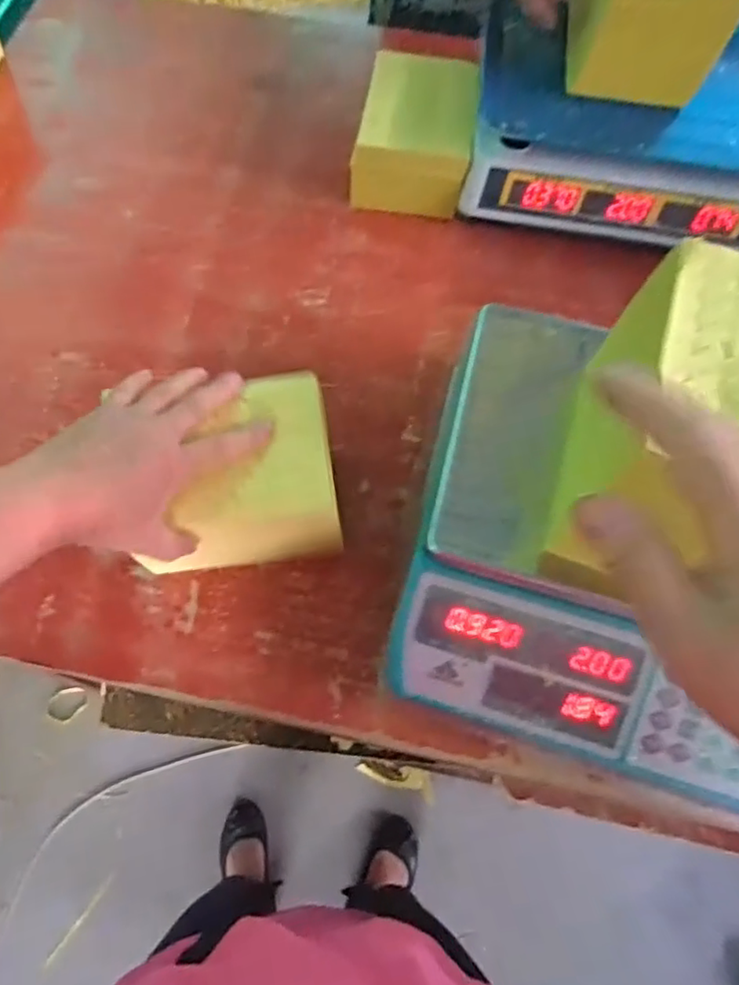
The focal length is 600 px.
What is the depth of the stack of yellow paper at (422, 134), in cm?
66.7
